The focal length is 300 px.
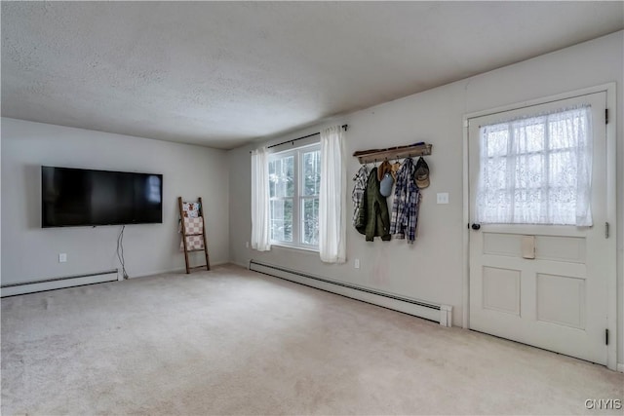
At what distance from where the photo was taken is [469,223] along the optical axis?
2801 mm

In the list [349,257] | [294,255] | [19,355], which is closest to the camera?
[19,355]

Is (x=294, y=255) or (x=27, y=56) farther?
(x=294, y=255)

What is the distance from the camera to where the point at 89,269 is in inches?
179

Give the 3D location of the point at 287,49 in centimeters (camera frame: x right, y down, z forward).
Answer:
(-19, -120, 227)

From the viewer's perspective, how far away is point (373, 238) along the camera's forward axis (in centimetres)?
352

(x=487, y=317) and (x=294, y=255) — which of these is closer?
(x=487, y=317)

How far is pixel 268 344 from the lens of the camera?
250 centimetres

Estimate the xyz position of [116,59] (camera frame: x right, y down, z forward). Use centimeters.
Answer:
(-158, -120, 243)

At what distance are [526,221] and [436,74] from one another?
149cm

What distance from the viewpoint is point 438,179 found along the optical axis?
3.02 metres

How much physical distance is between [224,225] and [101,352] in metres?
3.83

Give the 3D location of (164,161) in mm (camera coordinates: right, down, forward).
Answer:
(-2609, -827, 5316)

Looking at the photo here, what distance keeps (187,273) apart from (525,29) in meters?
5.32

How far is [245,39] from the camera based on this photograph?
214cm

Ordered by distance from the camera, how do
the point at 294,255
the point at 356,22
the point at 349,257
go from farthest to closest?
the point at 294,255 > the point at 349,257 > the point at 356,22

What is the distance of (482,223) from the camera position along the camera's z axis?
272 cm

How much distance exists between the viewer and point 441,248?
2994 millimetres

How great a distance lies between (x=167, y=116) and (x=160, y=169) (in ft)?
5.43

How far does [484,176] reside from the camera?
8.87 feet

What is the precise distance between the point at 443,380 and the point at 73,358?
269 centimetres

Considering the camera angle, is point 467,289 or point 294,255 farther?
point 294,255

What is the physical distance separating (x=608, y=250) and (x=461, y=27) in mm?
1873
